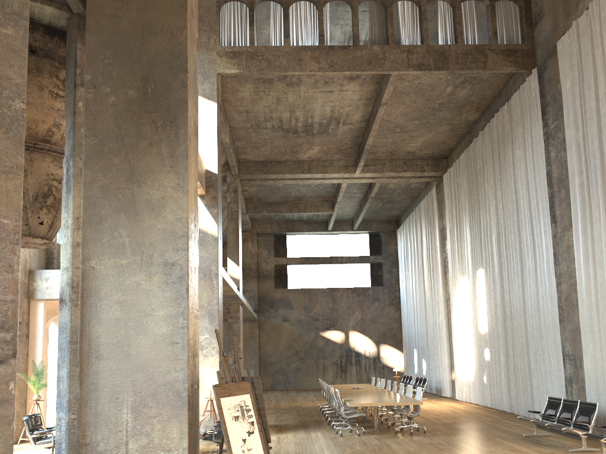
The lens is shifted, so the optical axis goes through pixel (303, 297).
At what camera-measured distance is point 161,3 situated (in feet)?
18.5

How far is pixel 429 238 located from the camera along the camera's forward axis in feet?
73.2

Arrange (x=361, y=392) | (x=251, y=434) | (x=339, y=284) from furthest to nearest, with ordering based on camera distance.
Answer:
(x=339, y=284)
(x=361, y=392)
(x=251, y=434)

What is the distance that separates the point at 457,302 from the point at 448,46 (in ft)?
29.4

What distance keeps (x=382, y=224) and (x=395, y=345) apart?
270 inches

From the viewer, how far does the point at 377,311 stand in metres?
29.1

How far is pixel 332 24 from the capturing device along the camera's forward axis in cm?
1867

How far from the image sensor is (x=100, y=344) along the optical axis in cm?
519

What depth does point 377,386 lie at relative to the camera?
17.2m

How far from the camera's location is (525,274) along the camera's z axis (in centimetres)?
1356

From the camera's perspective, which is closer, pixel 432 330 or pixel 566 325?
pixel 566 325

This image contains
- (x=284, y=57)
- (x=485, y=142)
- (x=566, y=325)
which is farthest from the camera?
(x=485, y=142)

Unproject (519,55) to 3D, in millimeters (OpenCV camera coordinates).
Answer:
(5437, -6074, 13072)

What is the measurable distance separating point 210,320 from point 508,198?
8838 mm

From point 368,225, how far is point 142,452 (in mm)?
25448

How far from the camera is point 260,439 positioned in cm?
559

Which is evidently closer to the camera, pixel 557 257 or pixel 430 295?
pixel 557 257

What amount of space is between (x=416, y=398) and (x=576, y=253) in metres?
4.69

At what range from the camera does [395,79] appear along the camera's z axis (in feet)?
43.8

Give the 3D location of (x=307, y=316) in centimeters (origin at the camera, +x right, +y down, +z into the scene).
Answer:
(25, 108, 2899)

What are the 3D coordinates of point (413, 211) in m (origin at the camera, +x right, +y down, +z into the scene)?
(5.36, -4.12, 25.11)

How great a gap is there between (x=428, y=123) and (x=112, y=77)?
1361cm

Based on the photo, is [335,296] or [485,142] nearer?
[485,142]
